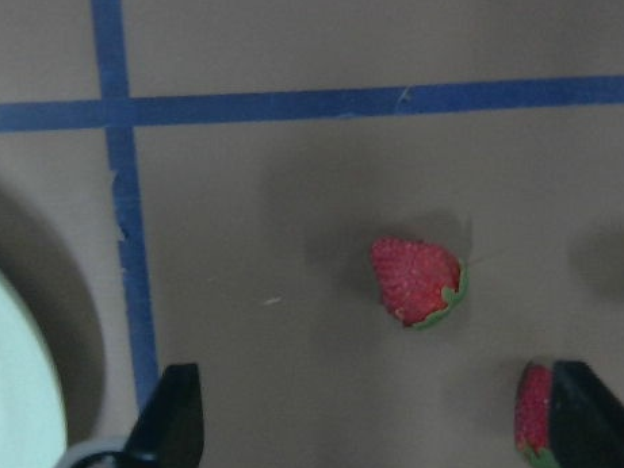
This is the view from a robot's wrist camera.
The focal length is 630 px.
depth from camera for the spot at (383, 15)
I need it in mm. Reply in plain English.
The camera is 209 millimetres from the spot at (383, 15).
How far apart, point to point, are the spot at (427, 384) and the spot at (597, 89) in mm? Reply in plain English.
It's about 128 millimetres.
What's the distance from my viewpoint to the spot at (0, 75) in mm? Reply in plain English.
211 millimetres or so.
